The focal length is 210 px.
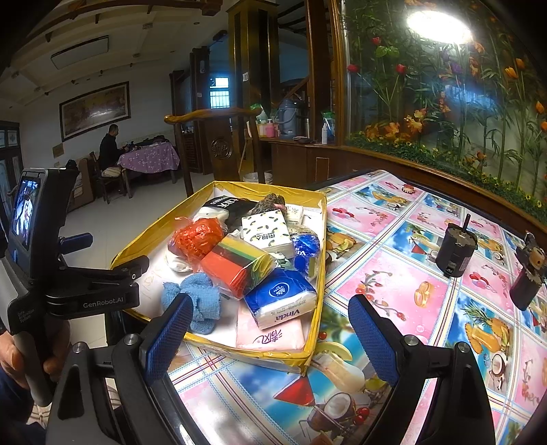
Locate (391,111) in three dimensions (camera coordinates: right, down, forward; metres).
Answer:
(0.820, -0.839, 1.054)

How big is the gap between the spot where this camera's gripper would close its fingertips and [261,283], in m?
0.05

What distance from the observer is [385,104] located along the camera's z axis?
107.2 cm

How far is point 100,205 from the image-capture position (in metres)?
2.76

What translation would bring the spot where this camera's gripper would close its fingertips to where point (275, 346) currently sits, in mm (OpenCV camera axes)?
(3, 49, 19)

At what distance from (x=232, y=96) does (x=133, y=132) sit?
10.404ft

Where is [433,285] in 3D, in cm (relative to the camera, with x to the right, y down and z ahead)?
(22.6, 6.8, 22.0)

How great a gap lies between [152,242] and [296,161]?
1531 millimetres

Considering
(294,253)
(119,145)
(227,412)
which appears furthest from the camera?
(119,145)

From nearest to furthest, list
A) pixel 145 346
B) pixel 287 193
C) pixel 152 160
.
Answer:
pixel 145 346, pixel 287 193, pixel 152 160

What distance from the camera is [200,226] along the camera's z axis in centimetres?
22.7

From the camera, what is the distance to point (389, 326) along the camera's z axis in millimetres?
71

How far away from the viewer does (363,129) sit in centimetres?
129.7

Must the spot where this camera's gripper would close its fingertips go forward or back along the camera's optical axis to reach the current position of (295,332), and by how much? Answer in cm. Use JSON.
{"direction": "forward", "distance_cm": 2.8}

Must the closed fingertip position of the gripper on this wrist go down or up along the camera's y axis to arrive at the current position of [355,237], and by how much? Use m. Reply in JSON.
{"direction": "up", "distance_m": 0.035}

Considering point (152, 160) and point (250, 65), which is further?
point (152, 160)

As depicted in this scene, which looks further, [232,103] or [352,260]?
[232,103]

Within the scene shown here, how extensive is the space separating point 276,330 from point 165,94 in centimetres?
546.7

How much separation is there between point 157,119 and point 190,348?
206.90 inches

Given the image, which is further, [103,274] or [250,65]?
[250,65]

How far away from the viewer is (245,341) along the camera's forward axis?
0.500 feet

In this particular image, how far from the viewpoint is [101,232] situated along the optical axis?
1.97 meters

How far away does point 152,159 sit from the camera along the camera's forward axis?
116.66 inches

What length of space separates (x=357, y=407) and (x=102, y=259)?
86.02 inches

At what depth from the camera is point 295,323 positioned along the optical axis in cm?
16.3

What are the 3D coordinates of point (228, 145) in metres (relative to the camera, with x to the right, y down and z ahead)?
(-0.191, -0.422, 0.895)

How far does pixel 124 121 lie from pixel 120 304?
17.192 feet
